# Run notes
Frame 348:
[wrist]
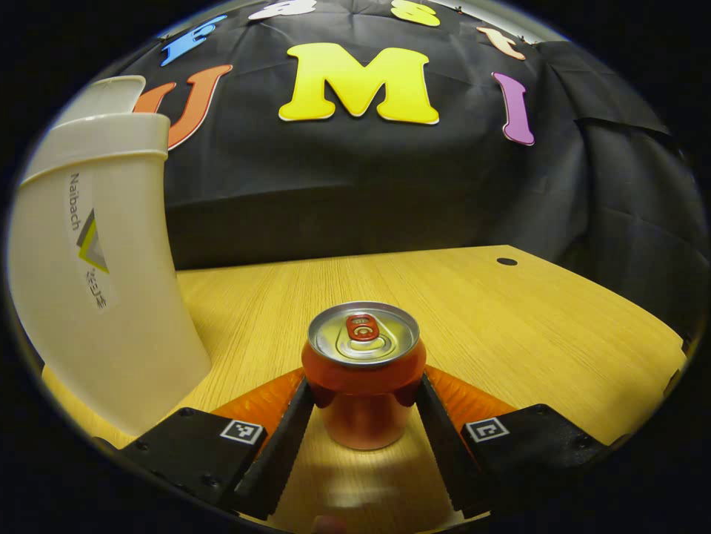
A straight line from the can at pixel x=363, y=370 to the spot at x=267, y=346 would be 21 centimeters long.
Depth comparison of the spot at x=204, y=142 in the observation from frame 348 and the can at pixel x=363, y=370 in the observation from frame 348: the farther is the spot at x=204, y=142 in the observation from frame 348.
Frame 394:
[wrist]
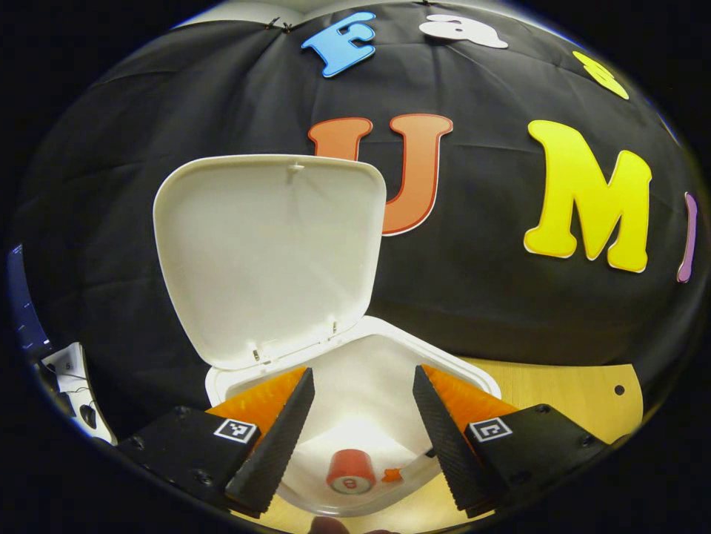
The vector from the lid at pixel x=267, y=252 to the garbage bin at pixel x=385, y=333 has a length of 15 centimeters.
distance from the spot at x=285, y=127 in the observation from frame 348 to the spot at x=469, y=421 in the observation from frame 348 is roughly 53 centimeters
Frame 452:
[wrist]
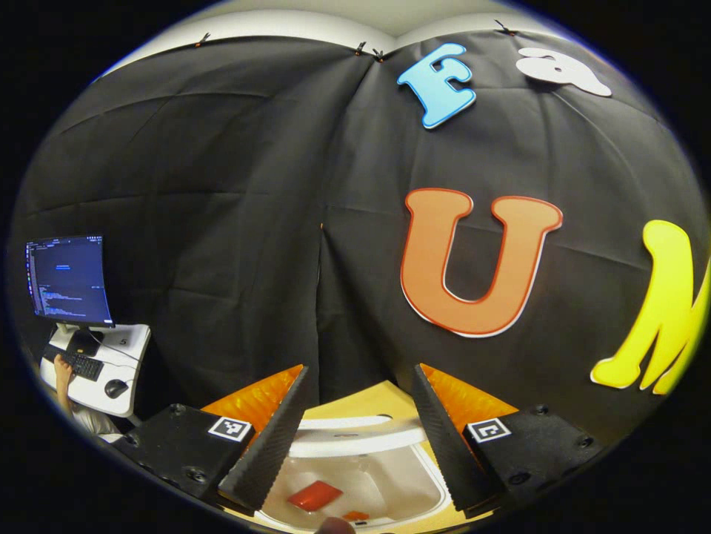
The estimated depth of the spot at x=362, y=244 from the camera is 59 centimeters.
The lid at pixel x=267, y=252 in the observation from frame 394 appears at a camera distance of 17 centimeters.
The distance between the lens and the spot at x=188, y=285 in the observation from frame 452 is 60 centimeters.
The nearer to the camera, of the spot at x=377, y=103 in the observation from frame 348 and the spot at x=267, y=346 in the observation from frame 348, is the spot at x=267, y=346 in the observation from frame 348.
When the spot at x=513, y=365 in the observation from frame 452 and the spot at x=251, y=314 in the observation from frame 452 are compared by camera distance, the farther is the spot at x=251, y=314 in the observation from frame 452.
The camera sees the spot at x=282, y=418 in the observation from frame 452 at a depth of 8 centimeters.
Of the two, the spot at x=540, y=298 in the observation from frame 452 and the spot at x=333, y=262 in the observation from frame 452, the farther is the spot at x=333, y=262 in the observation from frame 452.
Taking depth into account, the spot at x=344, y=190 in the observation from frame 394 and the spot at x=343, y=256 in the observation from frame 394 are 7 centimeters apart.
